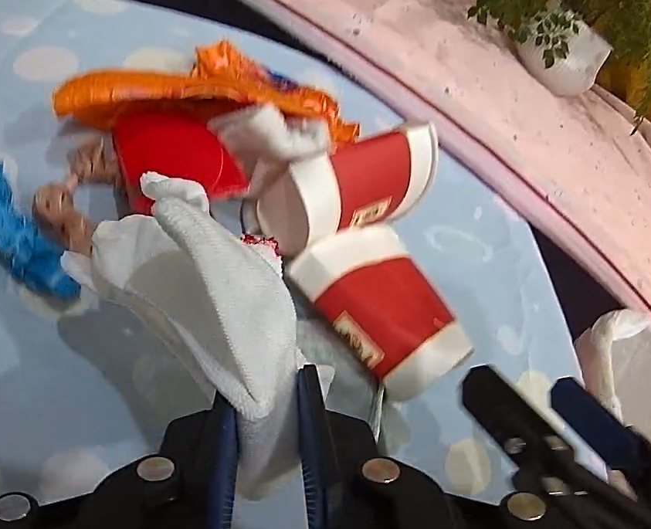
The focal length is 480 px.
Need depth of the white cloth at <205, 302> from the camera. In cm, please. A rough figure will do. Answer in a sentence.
The white cloth at <205, 302> has a depth from the camera of 11cm.

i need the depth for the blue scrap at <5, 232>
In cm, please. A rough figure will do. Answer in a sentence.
The camera sees the blue scrap at <5, 232> at a depth of 17cm.

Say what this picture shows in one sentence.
The picture shows a gripper picking through a pile of mixed items, including paper cups and wrappers, on a spotted blue surface.

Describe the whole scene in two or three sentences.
A black gripper reaches over a light blue surface with pale spots, where a white item is pinched between its jaws. Around it are two red and white paper cups, a shiny orange wrapper, a red item and a crinkled blue piece. A pink surface and a plant in a white pot are visible beyond the edge.

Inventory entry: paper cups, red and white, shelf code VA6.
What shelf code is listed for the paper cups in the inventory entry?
The shelf code listed for the paper cups is VA6.

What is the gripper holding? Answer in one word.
Cloth

